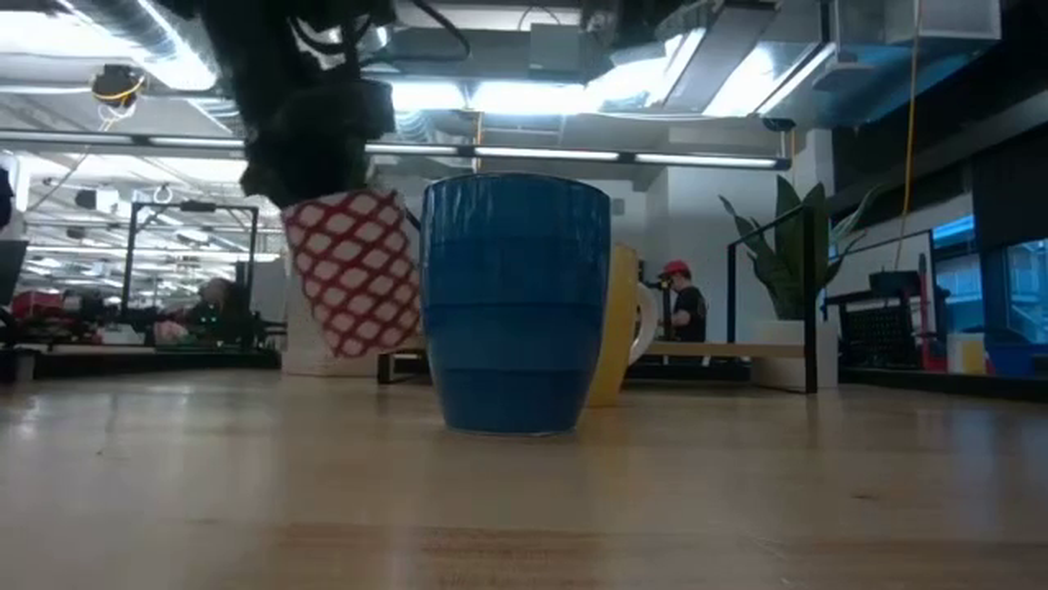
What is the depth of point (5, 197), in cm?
40.1
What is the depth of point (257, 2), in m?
0.36
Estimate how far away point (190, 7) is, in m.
0.38
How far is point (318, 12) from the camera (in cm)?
37.0
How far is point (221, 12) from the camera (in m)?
0.36
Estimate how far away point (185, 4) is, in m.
0.38
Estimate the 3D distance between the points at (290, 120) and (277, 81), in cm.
8.1
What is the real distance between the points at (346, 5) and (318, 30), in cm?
3.0
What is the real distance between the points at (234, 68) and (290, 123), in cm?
9.1
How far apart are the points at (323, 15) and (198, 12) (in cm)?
8.2
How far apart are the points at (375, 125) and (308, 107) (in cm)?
12.2
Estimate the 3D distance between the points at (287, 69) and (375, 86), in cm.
6.4
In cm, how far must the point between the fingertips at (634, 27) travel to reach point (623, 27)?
1.6
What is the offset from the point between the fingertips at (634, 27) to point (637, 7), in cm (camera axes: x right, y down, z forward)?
0.6, -2.5, 1.7
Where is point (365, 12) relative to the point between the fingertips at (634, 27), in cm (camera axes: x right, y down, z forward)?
-20.5, 1.7, -5.5
